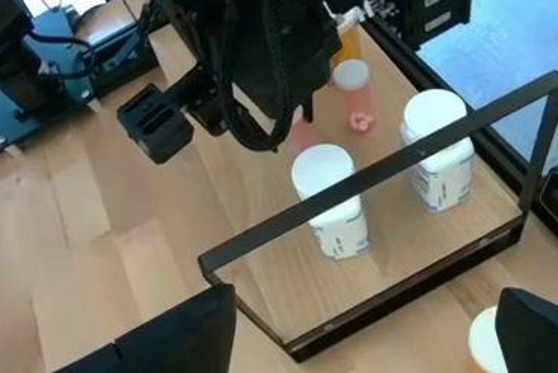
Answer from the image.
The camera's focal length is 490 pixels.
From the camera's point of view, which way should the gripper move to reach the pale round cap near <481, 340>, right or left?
right
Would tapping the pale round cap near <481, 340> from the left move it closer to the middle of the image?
no
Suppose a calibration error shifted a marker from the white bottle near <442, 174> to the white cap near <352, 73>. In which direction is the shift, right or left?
left
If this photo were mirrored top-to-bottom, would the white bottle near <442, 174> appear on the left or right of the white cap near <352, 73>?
right
